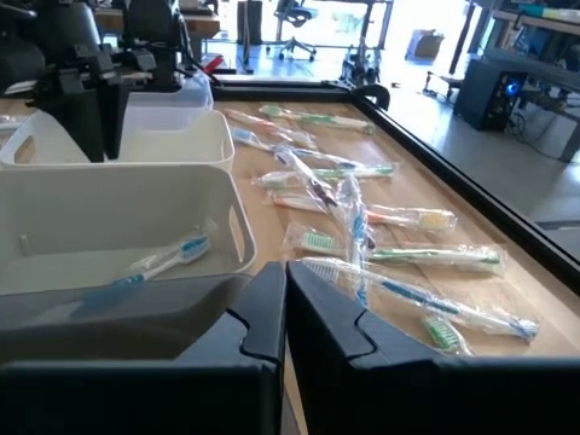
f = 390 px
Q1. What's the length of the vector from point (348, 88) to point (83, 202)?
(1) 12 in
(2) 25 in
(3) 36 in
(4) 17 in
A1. (2) 25 in

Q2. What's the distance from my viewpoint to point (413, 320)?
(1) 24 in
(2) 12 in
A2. (2) 12 in

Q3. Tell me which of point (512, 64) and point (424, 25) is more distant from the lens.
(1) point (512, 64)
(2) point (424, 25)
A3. (2) point (424, 25)

